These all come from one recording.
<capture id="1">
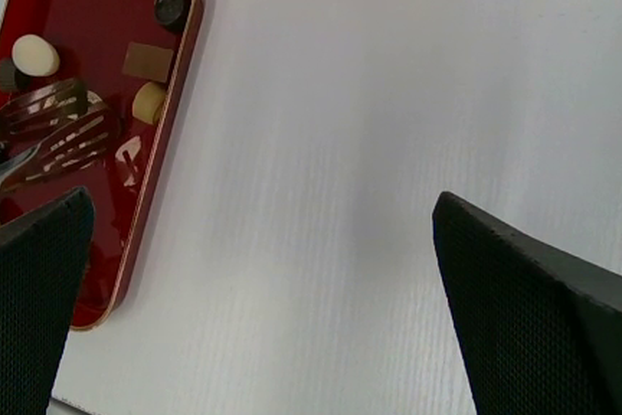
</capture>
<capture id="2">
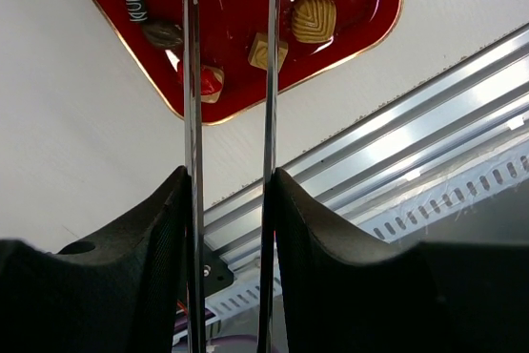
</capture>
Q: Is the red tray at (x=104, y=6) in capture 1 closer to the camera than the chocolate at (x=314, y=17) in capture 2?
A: no
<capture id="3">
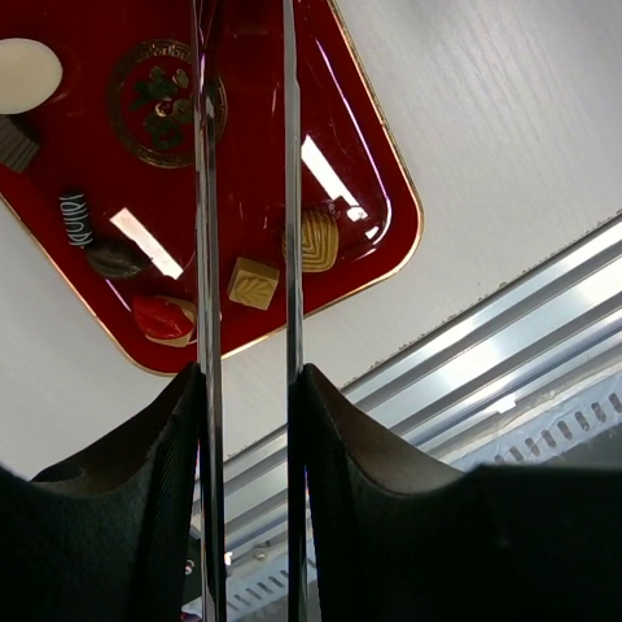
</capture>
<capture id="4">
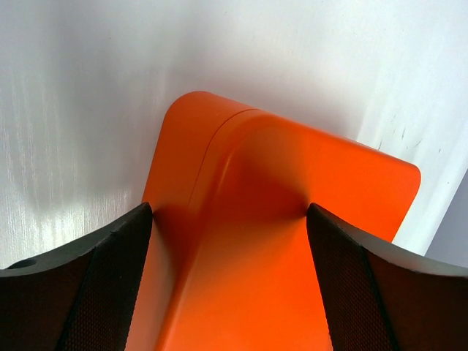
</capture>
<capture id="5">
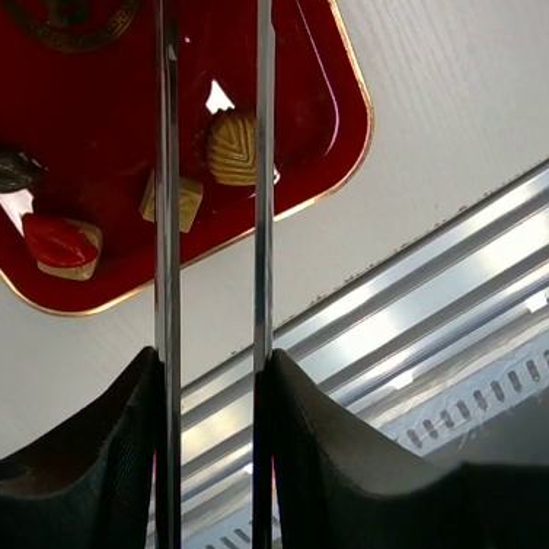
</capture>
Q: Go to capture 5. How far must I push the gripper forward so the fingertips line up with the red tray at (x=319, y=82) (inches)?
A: 5.4 inches
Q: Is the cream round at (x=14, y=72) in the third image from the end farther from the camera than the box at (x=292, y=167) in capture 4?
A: yes
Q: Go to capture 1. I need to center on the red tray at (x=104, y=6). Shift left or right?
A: left
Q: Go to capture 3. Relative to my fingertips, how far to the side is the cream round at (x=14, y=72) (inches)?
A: left: 3.9 inches
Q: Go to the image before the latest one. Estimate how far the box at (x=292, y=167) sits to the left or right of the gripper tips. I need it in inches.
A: right: 1.1 inches
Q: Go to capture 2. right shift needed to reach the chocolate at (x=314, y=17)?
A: yes
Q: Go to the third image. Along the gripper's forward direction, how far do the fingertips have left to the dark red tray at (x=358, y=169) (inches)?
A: 5.1 inches
